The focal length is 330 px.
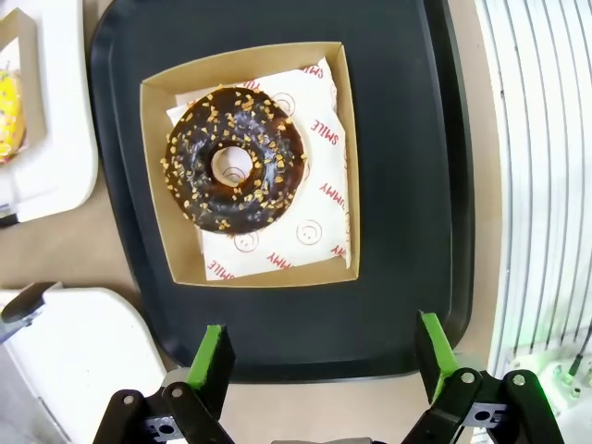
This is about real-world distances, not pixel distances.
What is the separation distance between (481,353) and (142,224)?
0.312 metres

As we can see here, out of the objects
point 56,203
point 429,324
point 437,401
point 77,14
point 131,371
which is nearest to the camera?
point 437,401

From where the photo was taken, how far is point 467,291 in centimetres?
23.2

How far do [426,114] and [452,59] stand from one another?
1.69 inches

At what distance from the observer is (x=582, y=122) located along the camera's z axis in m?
0.291

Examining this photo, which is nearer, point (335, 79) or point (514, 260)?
point (335, 79)

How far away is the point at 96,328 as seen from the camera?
289 mm

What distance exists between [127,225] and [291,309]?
15.0 cm

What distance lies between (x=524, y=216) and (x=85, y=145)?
0.460 meters

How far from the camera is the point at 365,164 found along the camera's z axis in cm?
21.7

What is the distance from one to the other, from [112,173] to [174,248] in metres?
0.087

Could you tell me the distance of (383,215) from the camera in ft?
0.743

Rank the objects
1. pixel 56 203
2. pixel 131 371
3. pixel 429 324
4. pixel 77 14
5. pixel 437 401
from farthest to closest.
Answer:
1. pixel 131 371
2. pixel 56 203
3. pixel 77 14
4. pixel 429 324
5. pixel 437 401

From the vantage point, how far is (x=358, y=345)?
263 millimetres

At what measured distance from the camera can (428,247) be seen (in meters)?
0.229

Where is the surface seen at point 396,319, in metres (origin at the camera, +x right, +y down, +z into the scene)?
(0.074, 0.063, 0.251)

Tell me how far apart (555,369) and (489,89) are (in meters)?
0.435

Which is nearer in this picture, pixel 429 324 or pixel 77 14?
pixel 429 324

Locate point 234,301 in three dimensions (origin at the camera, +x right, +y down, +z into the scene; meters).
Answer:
(-0.055, 0.050, 0.263)

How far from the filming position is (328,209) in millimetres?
221

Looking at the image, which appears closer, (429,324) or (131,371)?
(429,324)

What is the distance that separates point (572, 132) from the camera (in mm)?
299

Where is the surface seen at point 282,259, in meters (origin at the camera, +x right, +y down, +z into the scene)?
(-0.014, 0.014, 0.230)
